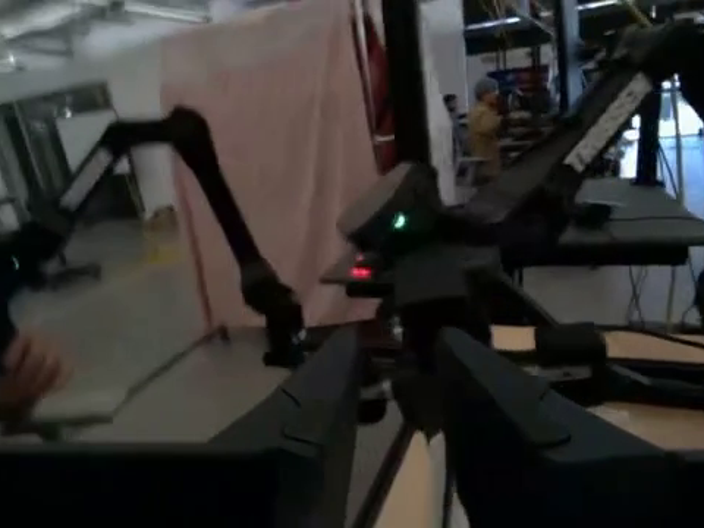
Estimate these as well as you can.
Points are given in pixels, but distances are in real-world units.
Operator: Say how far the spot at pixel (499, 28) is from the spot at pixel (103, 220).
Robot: 376 cm.
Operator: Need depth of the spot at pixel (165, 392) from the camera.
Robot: 216 cm.
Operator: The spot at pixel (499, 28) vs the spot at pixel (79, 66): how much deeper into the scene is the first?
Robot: 95 cm.
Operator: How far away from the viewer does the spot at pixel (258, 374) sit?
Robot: 221 cm.
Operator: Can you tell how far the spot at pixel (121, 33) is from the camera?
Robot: 319 cm.
